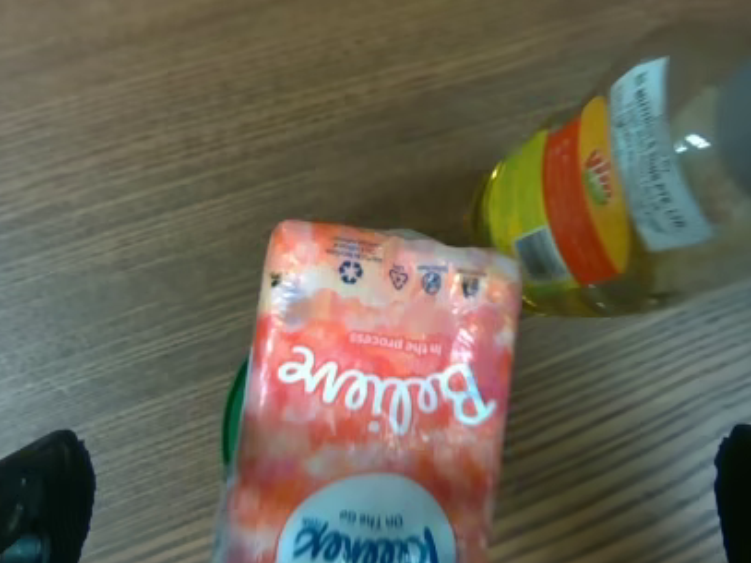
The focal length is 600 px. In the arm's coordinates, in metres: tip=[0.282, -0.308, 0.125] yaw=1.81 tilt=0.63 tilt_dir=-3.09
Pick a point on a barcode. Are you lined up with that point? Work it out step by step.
Barcode: at (537, 251)
Spot straight below the gripper: (382, 440)
Offset right in the picture ~ 0.047 m
Offset up in the picture ~ 0.045 m
Picture right, in the arm's axes = (cos(yaw), sin(yaw)) = (cos(1.81), sin(1.81)) = (-0.237, 0.972)
Picture up, in the arm's axes = (-sin(yaw), cos(yaw)) = (-0.972, -0.237)
Move = offset right * picture right + offset up * picture up = 0.047 * (-0.237, 0.972) + 0.045 * (-0.972, -0.237) = (-0.055, 0.035) m
New position = tip + move = (0.282, -0.308) + (-0.055, 0.035) = (0.227, -0.273) m
Length of the move = sqrt((-0.055)**2 + 0.035**2) = 0.065 m
Lined up (within 0.02 m)? 0.065 >= 0.02, so no
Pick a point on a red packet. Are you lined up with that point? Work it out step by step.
Red packet: at (364, 469)
Spot straight below the gripper: (382, 440)
Offset right in the picture ~ -0.004 m
Offset up in the picture ~ -0.006 m
Picture right, in the arm's axes = (cos(yaw), sin(yaw)) = (cos(1.81), sin(1.81)) = (-0.237, 0.972)
Picture up, in the arm's axes = (-sin(yaw), cos(yaw)) = (-0.972, -0.237)
Move = offset right * picture right + offset up * picture up = -0.004 * (-0.237, 0.972) + (-0.006) * (-0.972, -0.237) = (0.007, -0.002) m
New position = tip + move = (0.282, -0.308) + (0.007, -0.002) = (0.289, -0.310) m
Length of the move = sqrt(0.007**2 + (-0.002)**2) = 0.007 m
Lined up (within 0.02 m)? 0.007 < 0.02, so yes
